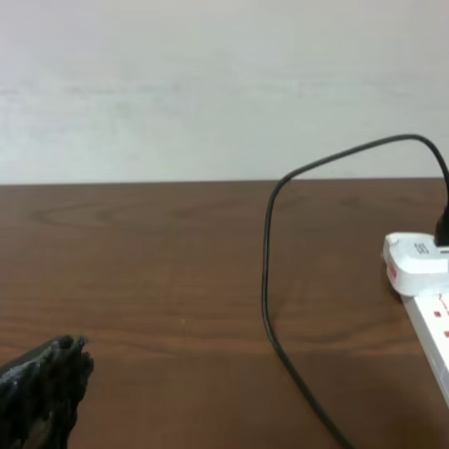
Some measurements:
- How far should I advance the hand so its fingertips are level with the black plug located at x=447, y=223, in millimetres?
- It's 241 millimetres.
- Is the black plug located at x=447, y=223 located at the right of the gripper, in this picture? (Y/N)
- Y
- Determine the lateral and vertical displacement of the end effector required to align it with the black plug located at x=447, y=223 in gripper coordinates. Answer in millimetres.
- Shift 144 millimetres right and 72 millimetres down.
